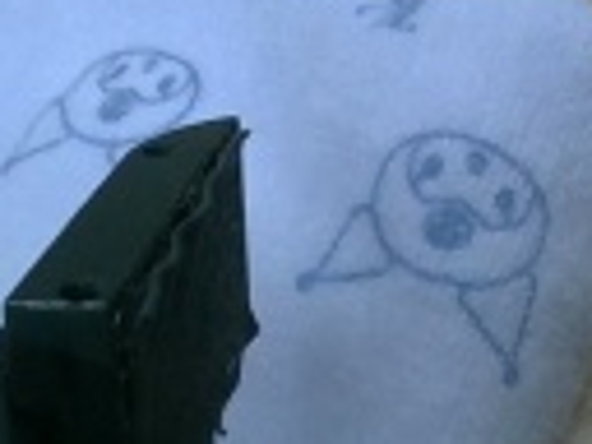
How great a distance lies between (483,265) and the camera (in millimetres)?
113

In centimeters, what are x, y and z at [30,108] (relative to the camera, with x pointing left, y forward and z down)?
(3.7, 14.8, -1.6)

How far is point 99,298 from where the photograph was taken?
0.070 metres

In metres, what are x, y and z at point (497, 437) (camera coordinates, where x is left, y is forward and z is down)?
(-0.023, 0.112, 0.024)

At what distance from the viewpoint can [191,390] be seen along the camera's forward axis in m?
0.082

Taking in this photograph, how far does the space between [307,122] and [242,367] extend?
0.101 ft

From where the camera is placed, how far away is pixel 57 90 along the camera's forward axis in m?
0.148

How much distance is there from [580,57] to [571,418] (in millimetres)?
45

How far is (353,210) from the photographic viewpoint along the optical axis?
0.119 m

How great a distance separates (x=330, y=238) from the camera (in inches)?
4.69

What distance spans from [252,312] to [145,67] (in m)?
0.043

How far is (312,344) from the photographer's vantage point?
0.380 ft

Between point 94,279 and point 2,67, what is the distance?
0.301ft

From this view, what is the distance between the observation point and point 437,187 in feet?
0.381

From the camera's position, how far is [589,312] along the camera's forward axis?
12.0cm

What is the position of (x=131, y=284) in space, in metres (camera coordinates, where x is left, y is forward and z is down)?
(0.011, 0.072, 0.004)

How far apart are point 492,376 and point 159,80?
62mm

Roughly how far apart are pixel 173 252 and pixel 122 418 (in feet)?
0.044
